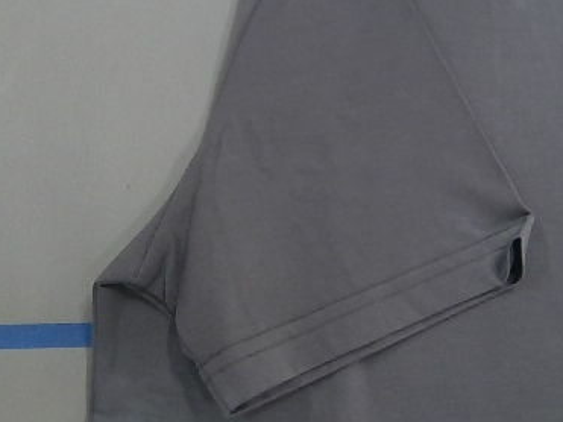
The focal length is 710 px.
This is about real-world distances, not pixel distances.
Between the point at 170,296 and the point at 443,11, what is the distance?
203mm

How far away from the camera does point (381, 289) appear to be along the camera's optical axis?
1.032 ft

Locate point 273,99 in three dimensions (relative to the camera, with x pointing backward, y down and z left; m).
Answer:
(-0.341, -0.054, 0.004)

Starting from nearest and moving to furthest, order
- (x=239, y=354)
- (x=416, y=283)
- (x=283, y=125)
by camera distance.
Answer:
(x=239, y=354), (x=416, y=283), (x=283, y=125)

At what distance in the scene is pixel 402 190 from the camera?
33.0 centimetres

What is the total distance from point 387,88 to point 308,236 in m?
0.087

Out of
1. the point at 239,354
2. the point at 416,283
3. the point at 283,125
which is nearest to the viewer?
the point at 239,354

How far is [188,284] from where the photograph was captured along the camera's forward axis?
12.03 inches

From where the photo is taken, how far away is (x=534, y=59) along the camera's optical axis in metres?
0.363

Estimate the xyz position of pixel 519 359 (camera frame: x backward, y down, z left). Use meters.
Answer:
(-0.311, 0.066, -0.106)

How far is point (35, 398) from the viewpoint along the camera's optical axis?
11.34 inches

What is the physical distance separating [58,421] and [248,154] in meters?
0.140

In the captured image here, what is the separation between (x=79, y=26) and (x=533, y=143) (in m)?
0.229

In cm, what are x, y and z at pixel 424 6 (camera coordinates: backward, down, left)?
(-36.7, -10.7, -7.5)

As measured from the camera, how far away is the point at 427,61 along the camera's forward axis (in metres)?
0.355

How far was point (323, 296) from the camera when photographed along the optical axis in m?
0.311

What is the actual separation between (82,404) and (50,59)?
16.0cm

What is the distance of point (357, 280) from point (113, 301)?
4.19 inches

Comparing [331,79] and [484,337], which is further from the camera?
[331,79]

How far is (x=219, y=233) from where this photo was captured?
315mm

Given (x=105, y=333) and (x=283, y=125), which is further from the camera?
(x=283, y=125)

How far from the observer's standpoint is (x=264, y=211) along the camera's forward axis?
1.055ft
